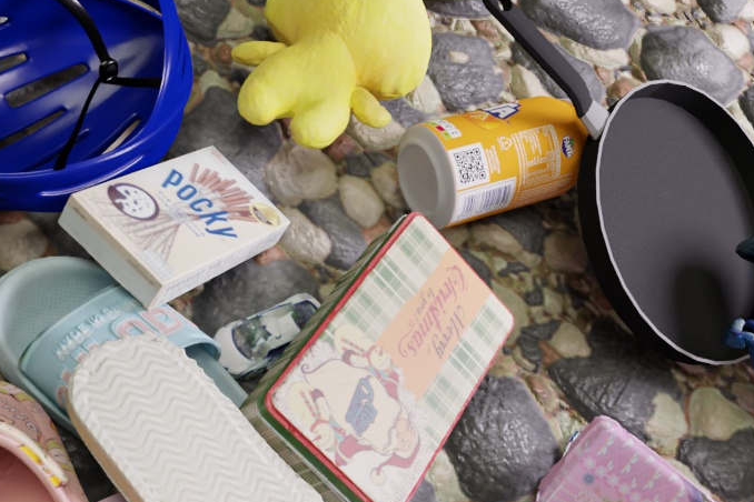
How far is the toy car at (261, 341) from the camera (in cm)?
69.1
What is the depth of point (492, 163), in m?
0.739
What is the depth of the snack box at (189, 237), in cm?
67.3
